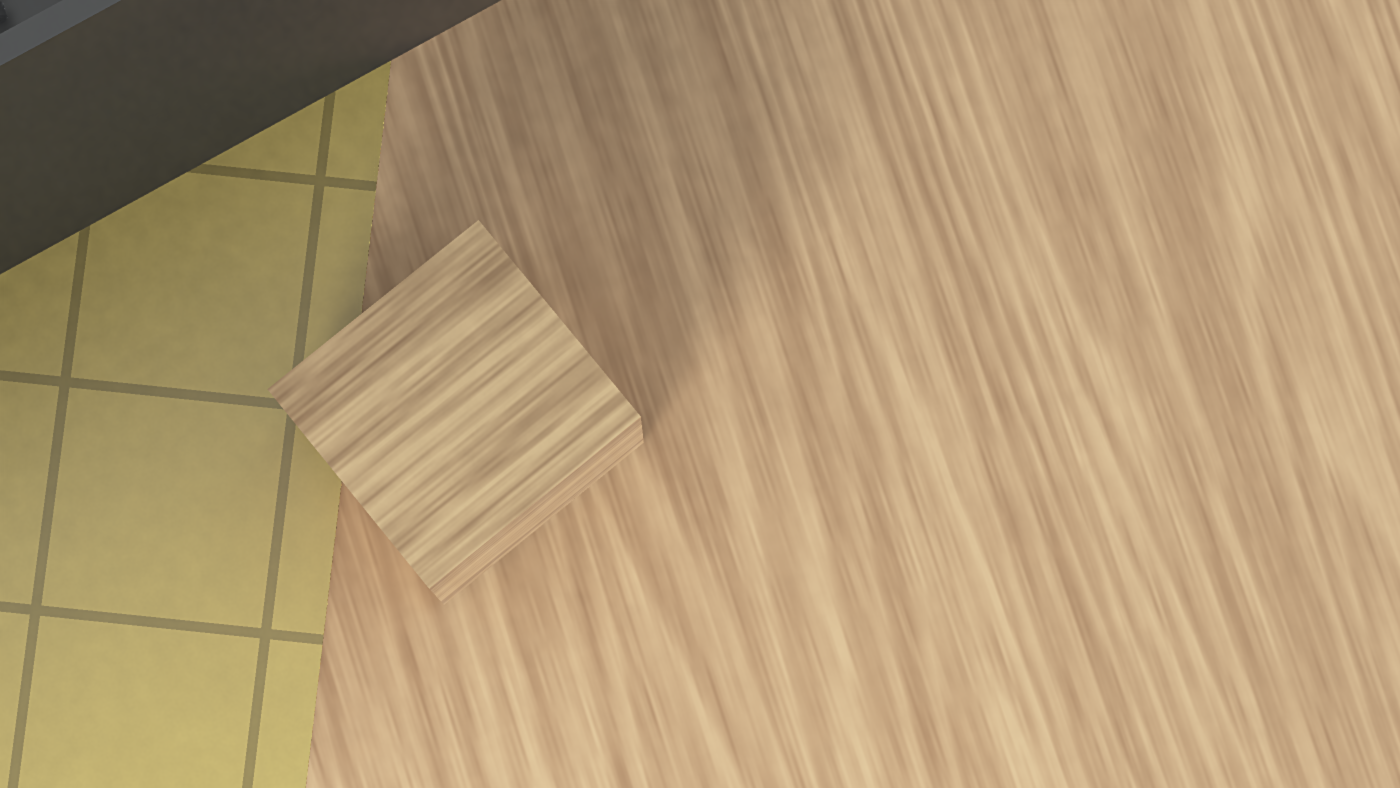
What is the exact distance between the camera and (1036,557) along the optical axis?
0.668 m

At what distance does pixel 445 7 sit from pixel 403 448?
91 millimetres

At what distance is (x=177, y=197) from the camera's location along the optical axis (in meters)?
0.676

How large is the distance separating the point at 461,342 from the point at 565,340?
0.062 feet

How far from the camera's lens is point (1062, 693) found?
26.14 inches

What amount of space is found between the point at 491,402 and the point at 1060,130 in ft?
0.424

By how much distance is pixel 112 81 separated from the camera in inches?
23.50

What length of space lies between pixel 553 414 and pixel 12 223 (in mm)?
108

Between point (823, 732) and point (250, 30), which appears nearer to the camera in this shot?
point (250, 30)

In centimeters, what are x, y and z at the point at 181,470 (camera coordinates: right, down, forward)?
(-10.0, 1.5, 66.9)

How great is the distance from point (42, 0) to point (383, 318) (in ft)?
0.343

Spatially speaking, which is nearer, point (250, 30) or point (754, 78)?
point (250, 30)

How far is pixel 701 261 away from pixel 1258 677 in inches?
5.25

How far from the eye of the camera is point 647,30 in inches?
26.83

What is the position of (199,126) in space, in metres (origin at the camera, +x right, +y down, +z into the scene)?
(-0.094, -0.050, 0.652)

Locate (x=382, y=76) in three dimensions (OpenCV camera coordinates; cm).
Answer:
(-6.2, -6.2, 68.0)

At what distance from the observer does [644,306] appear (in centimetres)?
67.4

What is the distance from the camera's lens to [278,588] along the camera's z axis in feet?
2.185

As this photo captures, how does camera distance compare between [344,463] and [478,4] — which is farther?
[478,4]

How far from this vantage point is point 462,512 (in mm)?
629

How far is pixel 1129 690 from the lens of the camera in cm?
66.4
